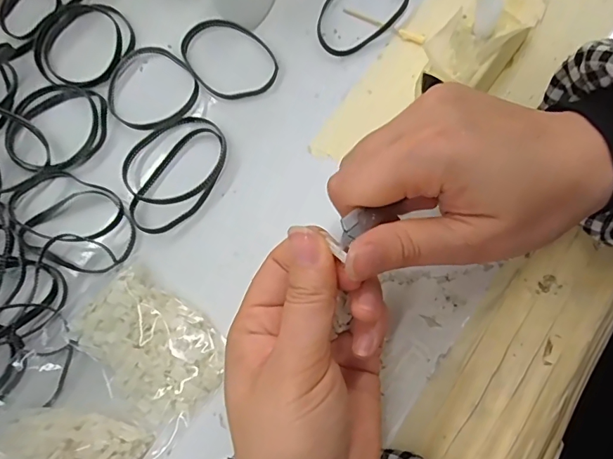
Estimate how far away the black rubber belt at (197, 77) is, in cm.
28.8
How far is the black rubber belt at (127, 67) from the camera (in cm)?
28.6
